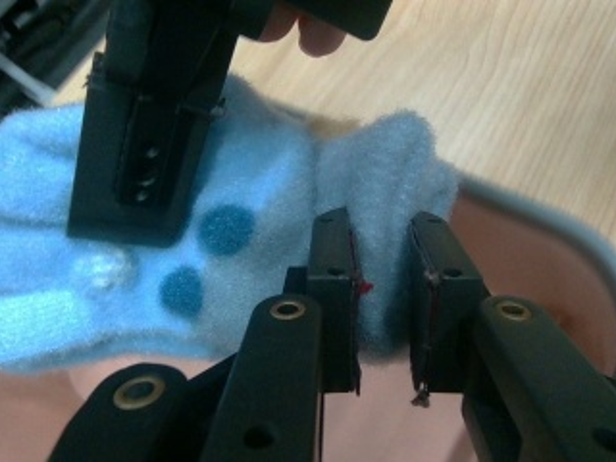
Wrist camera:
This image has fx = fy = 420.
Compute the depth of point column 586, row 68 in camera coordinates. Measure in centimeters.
approximately 24.0 centimeters
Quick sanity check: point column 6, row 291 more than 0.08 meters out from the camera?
yes
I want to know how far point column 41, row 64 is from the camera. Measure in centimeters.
approximately 169.4 centimeters
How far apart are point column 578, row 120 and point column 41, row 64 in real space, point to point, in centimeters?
approximately 197.7 centimeters
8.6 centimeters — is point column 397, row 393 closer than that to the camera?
no
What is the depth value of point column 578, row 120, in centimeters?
approximately 22.9 centimeters
